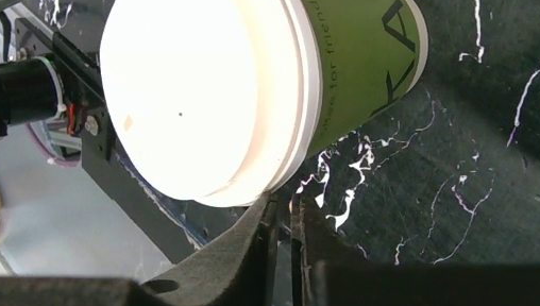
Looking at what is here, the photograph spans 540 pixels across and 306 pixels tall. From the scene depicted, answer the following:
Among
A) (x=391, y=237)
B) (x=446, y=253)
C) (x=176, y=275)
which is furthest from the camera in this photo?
(x=391, y=237)

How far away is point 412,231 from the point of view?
0.797 feet

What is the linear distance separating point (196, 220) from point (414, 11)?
0.260 m

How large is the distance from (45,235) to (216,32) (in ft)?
2.123

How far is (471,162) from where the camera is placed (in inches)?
8.25

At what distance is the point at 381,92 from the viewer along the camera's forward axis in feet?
0.586

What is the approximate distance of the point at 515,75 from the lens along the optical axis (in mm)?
185

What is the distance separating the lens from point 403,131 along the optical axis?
231mm

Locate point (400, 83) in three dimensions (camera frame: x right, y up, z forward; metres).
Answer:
(0.056, 0.030, 0.192)

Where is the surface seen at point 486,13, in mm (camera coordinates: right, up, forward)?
(92, 59, 187)

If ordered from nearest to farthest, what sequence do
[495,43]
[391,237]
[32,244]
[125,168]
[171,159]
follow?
[171,159], [495,43], [391,237], [125,168], [32,244]

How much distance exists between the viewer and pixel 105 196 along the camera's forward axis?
0.502 meters

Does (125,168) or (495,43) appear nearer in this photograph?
(495,43)

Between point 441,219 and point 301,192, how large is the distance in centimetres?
9.4

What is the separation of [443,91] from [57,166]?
0.499m

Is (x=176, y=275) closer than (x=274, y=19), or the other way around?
(x=176, y=275)

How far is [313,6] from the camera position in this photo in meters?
0.140

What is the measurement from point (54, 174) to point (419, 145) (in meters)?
0.501

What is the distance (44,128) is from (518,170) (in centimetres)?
51.9

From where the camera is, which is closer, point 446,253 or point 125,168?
point 446,253

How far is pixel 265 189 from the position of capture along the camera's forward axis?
0.477 feet

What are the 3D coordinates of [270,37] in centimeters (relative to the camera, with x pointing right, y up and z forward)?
(0.0, 3.2, 12.7)

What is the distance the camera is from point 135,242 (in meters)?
0.481
